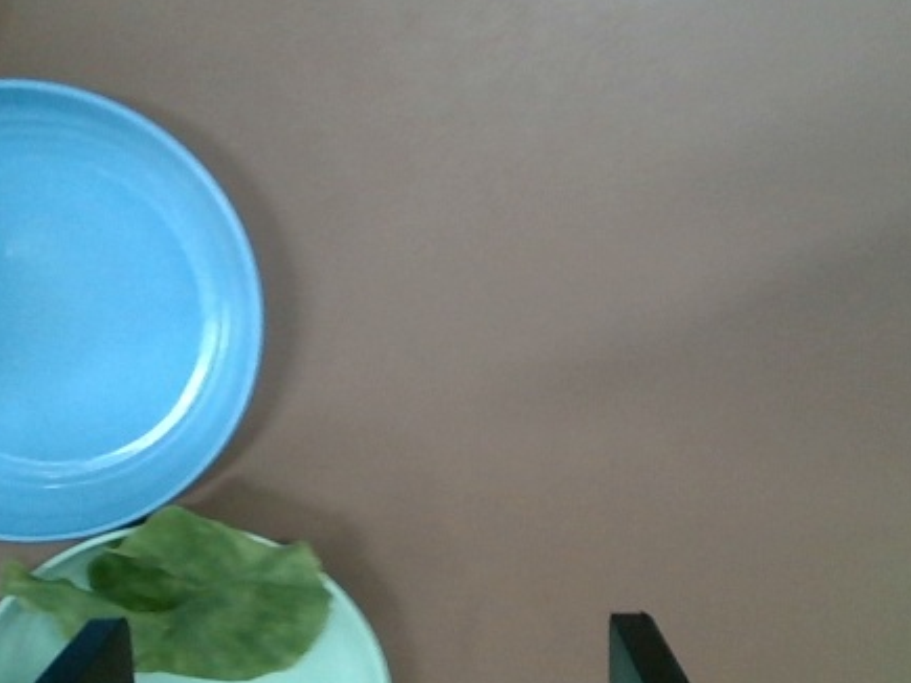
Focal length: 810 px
Prompt: fingers to the lettuce at pixel (193, 600) how far
Give it in cm. Reply in plain English.
Response: From the fingertips, the distance to the lettuce at pixel (193, 600) comes to 23.9 cm.

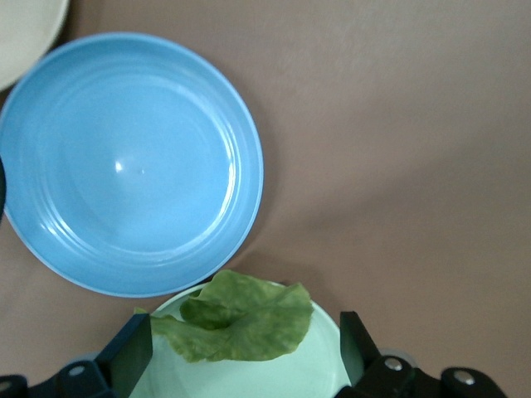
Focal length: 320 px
Prompt: fingers to the beige plate at pixel (25, 25) how far
Give it in cm. Reply in plain English.
Response: From the fingertips, the distance to the beige plate at pixel (25, 25) comes to 26.4 cm.

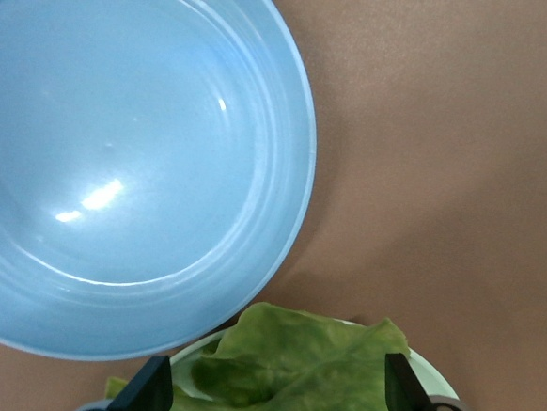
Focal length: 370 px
Prompt: fingers to the lettuce at pixel (290, 376) how far
Give it in cm. Reply in plain English.
Response: From the fingertips, the distance to the lettuce at pixel (290, 376) comes to 2.3 cm.

